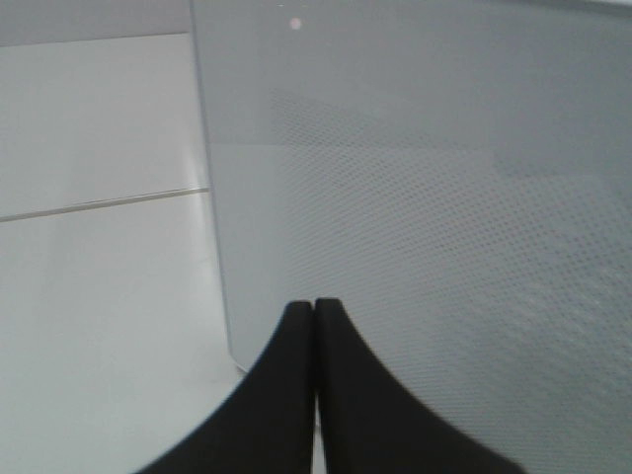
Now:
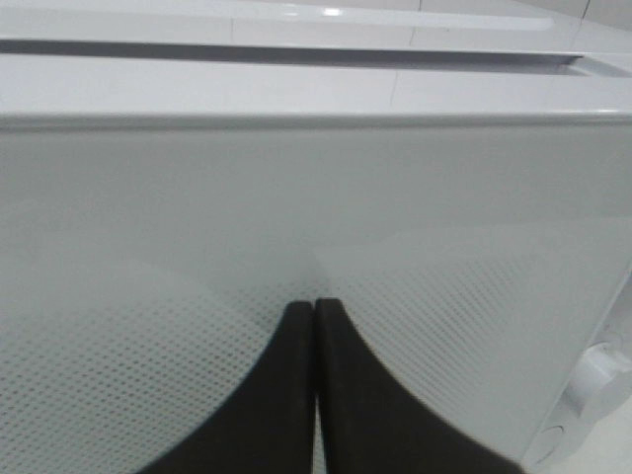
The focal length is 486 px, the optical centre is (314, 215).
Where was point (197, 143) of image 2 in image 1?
out of view
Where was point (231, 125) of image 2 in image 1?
out of view
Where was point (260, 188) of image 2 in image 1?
out of view
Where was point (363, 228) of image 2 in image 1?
out of view
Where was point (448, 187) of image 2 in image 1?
out of view
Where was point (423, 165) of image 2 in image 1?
out of view
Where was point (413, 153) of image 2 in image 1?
out of view
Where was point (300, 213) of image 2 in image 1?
out of view
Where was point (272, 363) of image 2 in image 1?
on the gripper
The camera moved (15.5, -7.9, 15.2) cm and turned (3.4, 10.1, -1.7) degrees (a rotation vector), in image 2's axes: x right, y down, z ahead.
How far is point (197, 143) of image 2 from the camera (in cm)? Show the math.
Same point in image 1: out of view, so can't triangulate
Estimated depth ~ 9.6 cm
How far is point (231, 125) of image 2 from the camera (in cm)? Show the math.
Same point in image 1: out of view, so can't triangulate
Estimated depth ~ 9.6 cm
